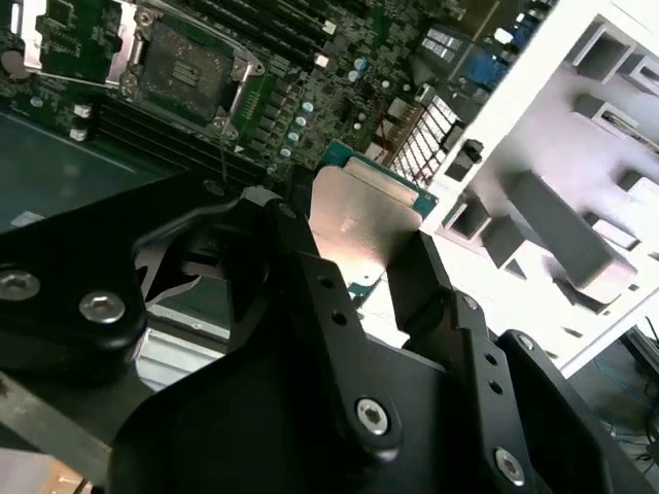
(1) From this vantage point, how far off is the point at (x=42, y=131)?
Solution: 321 millimeters.
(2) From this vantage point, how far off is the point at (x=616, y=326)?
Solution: 466 millimeters.
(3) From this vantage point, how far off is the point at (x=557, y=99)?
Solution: 325 millimeters.
